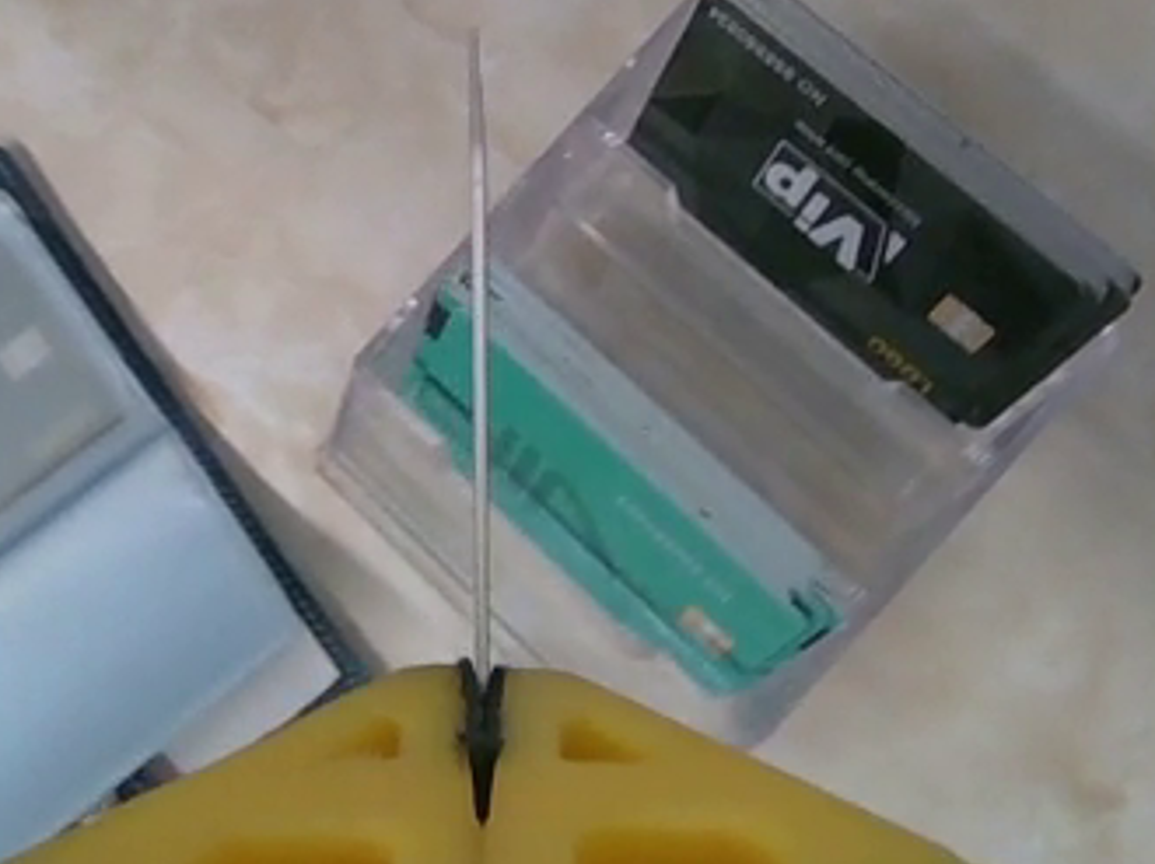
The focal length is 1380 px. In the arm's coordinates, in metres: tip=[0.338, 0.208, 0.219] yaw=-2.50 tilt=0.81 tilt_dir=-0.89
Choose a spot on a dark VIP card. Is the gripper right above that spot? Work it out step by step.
Dark VIP card: pixel (848, 194)
Spot straight below the gripper: (519, 748)
Gap right in the image ≈ 0.063 m
Gap up in the image ≈ 0.096 m
Image right, in the arm's axes = (cos(yaw), sin(yaw)) = (cos(-2.50), sin(-2.50)) = (-0.801, -0.598)
Image up, in the arm's axes = (-sin(yaw), cos(yaw)) = (0.598, -0.801)
Move = gap right × image right + gap up × image up = 0.063 × (-0.801, -0.598) + 0.096 × (0.598, -0.801) = (0.007, -0.115) m
New position = tip + move = (0.338, 0.208) + (0.007, -0.115) = (0.345, 0.093) m
Distance to move = √(0.007² + (-0.115)²) = 0.115 m
Lined up (within 0.02 m)? 0.115 ≥ 0.02, so no
